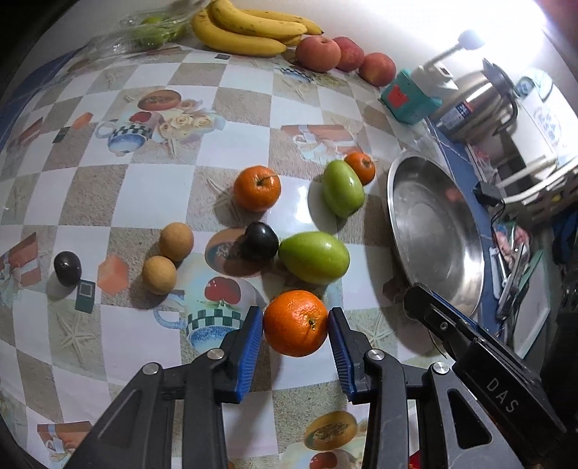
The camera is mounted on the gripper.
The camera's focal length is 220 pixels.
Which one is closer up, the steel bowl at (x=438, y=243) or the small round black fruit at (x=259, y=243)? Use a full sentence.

Between the steel bowl at (x=438, y=243) and the small round black fruit at (x=259, y=243), the one that comes first in depth is the small round black fruit.

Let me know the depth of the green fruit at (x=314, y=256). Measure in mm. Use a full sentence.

The green fruit at (x=314, y=256) has a depth from the camera of 152 mm.

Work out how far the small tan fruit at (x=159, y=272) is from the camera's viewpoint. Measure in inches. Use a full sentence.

The z-distance from the camera to the small tan fruit at (x=159, y=272) is 4.8 in.

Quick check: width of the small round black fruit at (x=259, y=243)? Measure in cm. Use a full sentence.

The small round black fruit at (x=259, y=243) is roughly 2.6 cm across.

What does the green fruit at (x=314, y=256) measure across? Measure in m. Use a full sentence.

The true width of the green fruit at (x=314, y=256) is 0.051 m.

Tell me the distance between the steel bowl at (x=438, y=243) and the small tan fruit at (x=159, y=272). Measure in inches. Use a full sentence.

The actual distance between the steel bowl at (x=438, y=243) and the small tan fruit at (x=159, y=272) is close to 12.5 in.

